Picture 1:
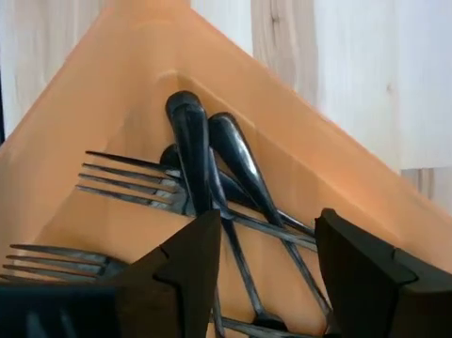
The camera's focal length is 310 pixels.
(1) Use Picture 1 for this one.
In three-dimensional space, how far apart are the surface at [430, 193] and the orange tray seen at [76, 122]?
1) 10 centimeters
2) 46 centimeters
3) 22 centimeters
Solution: 3
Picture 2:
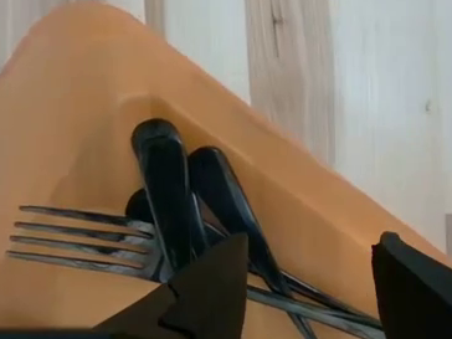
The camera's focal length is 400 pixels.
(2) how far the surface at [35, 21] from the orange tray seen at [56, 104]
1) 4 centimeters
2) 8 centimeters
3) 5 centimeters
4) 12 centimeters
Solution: 1
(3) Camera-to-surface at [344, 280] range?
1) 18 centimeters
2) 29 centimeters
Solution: 1
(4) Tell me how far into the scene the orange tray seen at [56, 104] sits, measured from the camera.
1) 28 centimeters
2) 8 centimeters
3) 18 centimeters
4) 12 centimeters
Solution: 3
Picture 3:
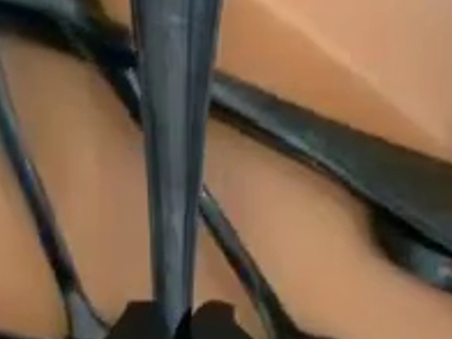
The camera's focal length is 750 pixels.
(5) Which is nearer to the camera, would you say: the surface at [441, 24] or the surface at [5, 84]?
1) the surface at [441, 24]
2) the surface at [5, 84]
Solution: 2
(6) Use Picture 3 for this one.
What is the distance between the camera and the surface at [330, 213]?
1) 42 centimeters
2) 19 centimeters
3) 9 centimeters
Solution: 2
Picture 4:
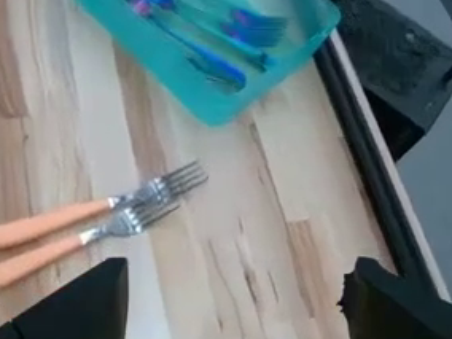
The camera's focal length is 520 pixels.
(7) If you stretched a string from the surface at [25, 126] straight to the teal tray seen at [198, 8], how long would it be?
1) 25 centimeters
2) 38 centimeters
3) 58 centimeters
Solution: 1
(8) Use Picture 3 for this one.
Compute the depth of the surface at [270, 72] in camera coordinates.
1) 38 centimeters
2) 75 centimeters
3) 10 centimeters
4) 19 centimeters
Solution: 4
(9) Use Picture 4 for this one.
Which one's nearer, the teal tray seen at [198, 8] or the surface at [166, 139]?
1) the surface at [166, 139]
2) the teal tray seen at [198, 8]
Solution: 1
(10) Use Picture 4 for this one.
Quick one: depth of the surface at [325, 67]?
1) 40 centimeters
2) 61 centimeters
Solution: 2
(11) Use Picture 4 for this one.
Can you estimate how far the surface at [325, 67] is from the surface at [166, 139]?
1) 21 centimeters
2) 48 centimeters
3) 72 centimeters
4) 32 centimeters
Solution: 1
